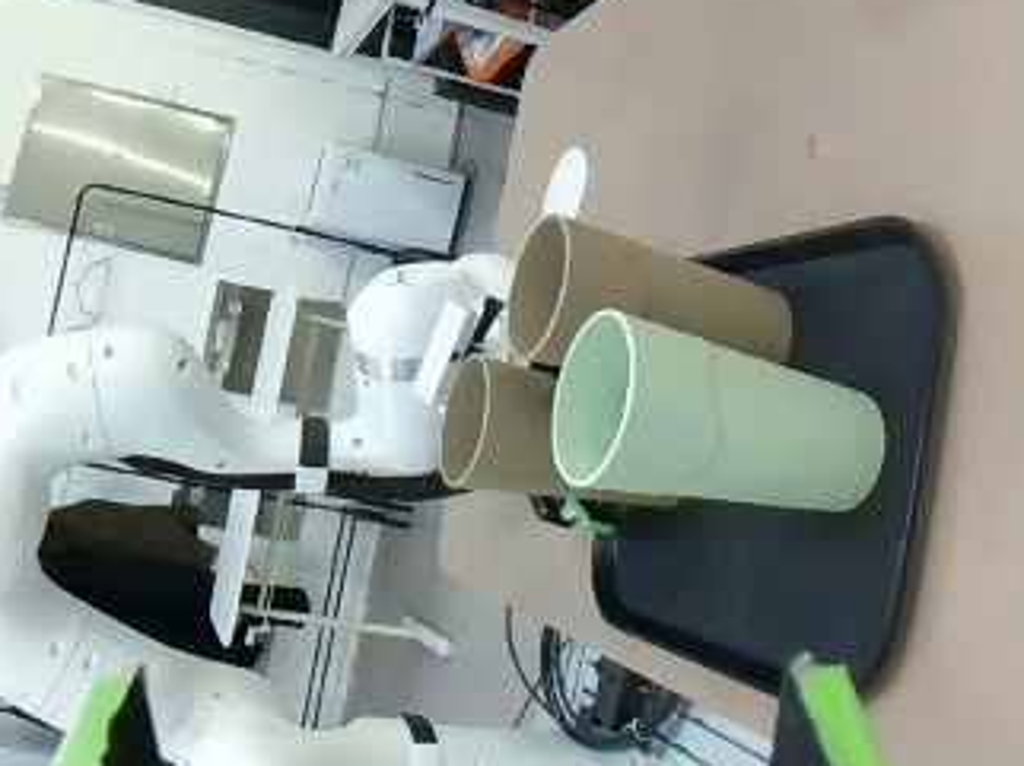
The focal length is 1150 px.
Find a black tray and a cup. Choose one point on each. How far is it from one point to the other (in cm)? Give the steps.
Black tray: at (739, 589), depth ≈ 66.6 cm
Cup: at (663, 414), depth ≈ 51.0 cm
Gap in the image plane ≈ 14.3 cm
Depth gap = 66.6 − 51.0 = 15.6 cm
Distance = √(gap in the image plane² + depth gap²) = √(14.3² + 15.6²) = 21.2 cm
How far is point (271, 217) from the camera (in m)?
4.49
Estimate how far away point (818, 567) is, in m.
0.59
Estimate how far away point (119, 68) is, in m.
4.39
